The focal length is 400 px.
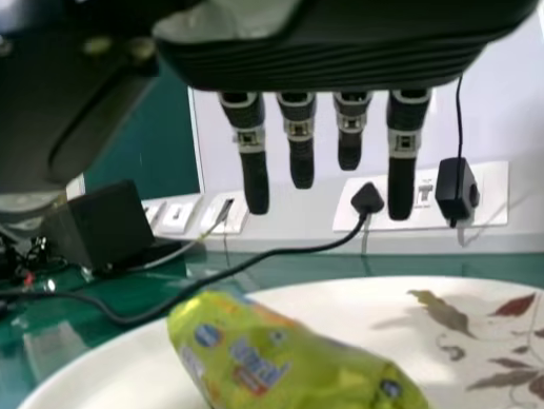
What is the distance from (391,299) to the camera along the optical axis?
11.08 inches

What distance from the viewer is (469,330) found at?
0.208m

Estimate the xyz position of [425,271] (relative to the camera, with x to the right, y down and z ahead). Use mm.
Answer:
(155, 69, 379)

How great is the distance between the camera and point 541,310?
19.1 cm

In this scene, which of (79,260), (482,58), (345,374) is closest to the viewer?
(345,374)

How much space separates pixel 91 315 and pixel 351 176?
380 millimetres

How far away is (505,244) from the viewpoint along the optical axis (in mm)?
362

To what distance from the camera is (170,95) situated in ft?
2.832

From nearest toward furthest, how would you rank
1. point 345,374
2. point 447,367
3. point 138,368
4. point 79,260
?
point 345,374 → point 447,367 → point 138,368 → point 79,260

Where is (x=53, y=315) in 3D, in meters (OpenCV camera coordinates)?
(-0.236, 0.118, 0.385)

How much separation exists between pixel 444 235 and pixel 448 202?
0.055m

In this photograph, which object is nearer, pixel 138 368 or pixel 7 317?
pixel 138 368

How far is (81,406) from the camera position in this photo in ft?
0.591

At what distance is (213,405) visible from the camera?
12.2cm

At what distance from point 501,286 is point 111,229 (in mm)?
513

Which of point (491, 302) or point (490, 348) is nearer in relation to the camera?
point (490, 348)

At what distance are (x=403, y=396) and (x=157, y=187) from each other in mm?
921

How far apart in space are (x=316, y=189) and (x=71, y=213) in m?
0.363

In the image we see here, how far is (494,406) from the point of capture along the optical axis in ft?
0.434

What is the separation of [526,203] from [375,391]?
0.367 m

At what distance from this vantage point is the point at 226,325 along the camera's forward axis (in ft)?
0.503

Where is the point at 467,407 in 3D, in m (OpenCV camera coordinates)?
(0.078, 0.084, 0.138)

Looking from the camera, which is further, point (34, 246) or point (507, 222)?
point (34, 246)
